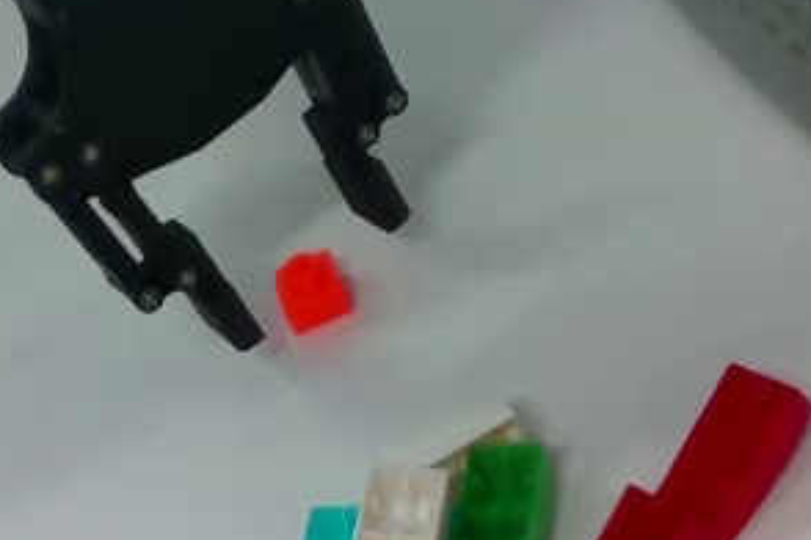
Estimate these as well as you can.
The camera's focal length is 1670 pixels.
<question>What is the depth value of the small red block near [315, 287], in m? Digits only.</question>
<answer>0.397</answer>
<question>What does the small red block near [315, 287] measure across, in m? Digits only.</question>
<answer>0.017</answer>
